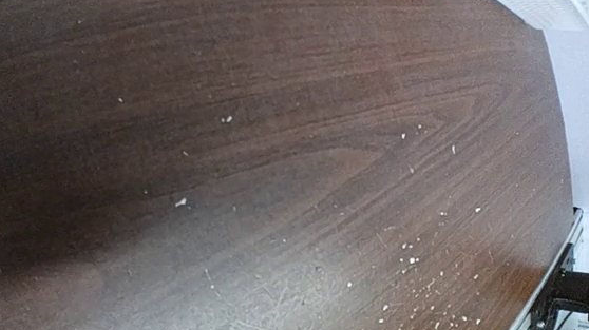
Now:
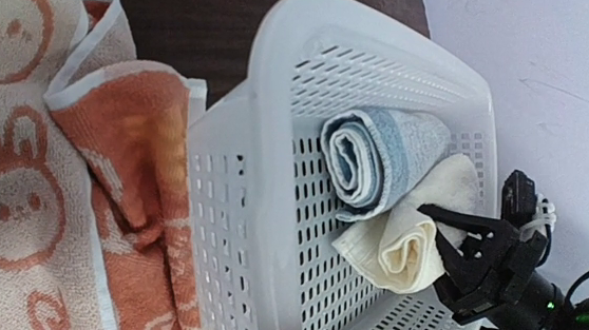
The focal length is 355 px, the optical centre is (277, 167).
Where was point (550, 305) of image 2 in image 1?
moved
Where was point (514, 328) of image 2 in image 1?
moved
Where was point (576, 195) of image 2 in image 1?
out of view
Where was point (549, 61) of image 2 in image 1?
out of view
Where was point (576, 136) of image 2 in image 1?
out of view
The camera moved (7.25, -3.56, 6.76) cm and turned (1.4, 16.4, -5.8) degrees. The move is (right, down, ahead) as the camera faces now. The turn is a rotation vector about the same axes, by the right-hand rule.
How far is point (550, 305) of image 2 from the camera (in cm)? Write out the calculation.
Same point in image 1: it moved, so can't triangulate
Estimated depth ≈ 20.6 cm
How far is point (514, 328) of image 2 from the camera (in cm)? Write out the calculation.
Same point in image 1: it moved, so can't triangulate
Estimated depth ≈ 21.3 cm
